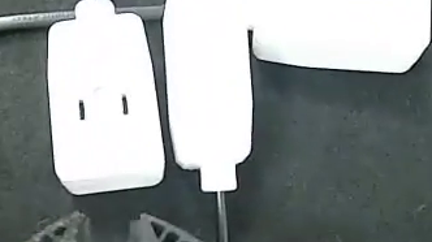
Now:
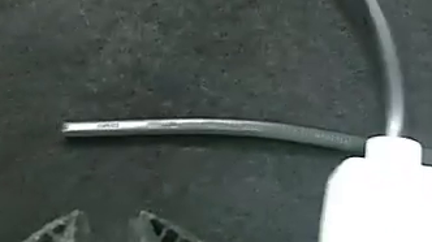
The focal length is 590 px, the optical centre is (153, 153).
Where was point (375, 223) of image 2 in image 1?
[73, 66]
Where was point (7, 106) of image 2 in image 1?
out of view
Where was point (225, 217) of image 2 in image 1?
out of view
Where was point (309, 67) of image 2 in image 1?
out of view
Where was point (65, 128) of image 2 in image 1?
out of view
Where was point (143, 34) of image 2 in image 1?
out of view
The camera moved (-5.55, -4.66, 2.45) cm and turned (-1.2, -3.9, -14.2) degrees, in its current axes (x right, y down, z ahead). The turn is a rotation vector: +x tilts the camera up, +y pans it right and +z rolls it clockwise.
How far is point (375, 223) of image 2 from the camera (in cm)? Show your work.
Match in image 1: (73, 66)
Lens distortion: small
Without the rotation = (73, 66) rotated by (1.2, 3.9, 14.2) degrees = (138, 42)
Shift in x = 138 - 375 = -237 px
Pixels from centre = 138 - 153 = -15 px
Depth = (focal length * move right - pixels from centre * move ahead) / shift = (590 * (-5.55) - (-15) * 2.45) / (-237) = (-3274.5 - (-36.75)) / (-237) = -3237.75 / (-237) = 13.7 cm
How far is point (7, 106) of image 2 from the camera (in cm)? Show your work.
Match in image 1: out of view, so can't triangulate
Estimated depth ~ 16.9 cm
